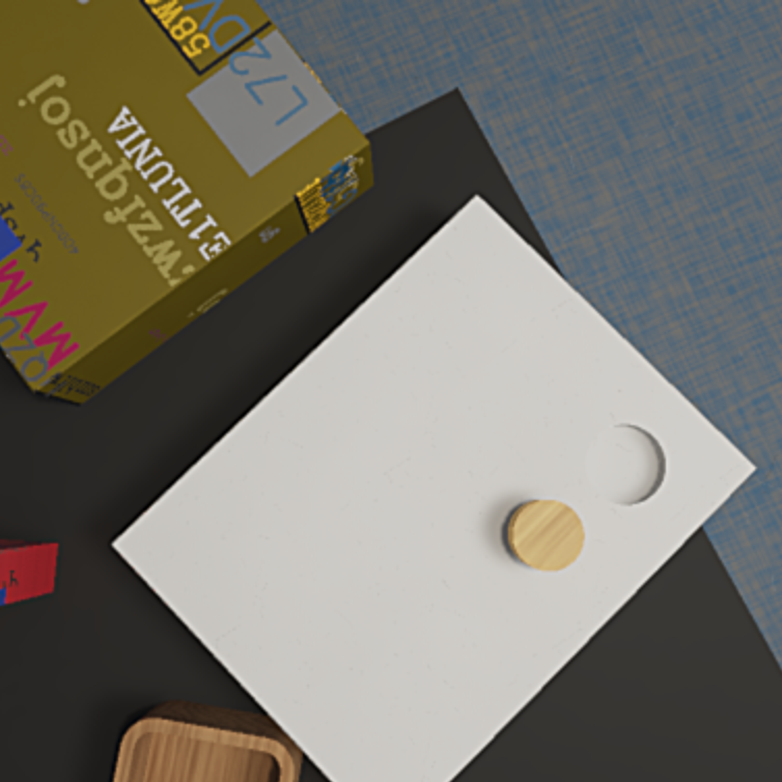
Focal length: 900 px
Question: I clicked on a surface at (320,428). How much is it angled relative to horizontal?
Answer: about 0 deg

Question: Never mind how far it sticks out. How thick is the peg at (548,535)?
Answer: about 2 cm

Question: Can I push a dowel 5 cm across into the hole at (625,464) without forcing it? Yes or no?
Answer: no

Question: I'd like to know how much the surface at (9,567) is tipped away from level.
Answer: about 90 deg

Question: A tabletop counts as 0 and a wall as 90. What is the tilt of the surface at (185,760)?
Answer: about 0 deg

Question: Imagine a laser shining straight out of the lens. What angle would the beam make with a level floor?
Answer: about 83 deg

